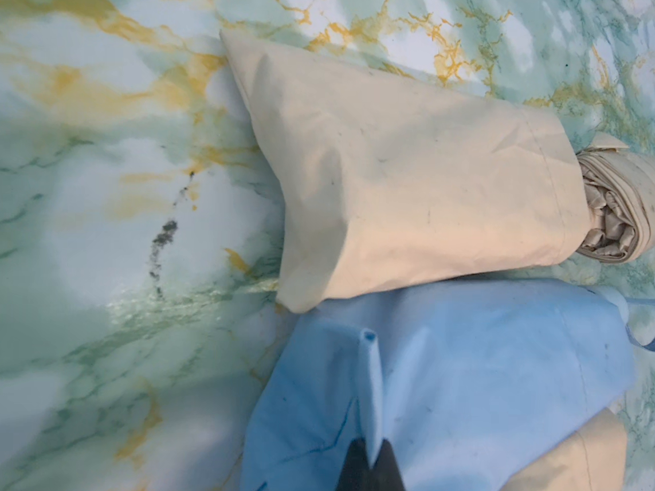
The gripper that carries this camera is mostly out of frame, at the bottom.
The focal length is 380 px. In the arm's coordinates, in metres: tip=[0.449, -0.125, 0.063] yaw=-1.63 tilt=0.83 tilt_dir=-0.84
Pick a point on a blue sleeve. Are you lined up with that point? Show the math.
Blue sleeve: pixel (447, 372)
Where the gripper would land if lowered vertically: (278, 412)
Gap right in the image ≈ 0.031 m
Gap up in the image ≈ 0.017 m
Image right, in the arm's axes = (cos(yaw), sin(yaw)) = (cos(-1.63), sin(-1.63)) = (-0.059, -0.998)
Image up, in the arm's axes = (-sin(yaw), cos(yaw)) = (0.998, -0.059)
Move = gap right * image right + gap up * image up = 0.031 * (-0.059, -0.998) + 0.017 * (0.998, -0.059) = (0.015, -0.032) m
Target = tip + move = (0.449, -0.125) + (0.015, -0.032) = (0.464, -0.157) m
Length of the move = sqrt(0.015^2 + (-0.032)^2) = 0.035 m
Lined up (within 0.02 m)? 0.035 >= 0.02, so no
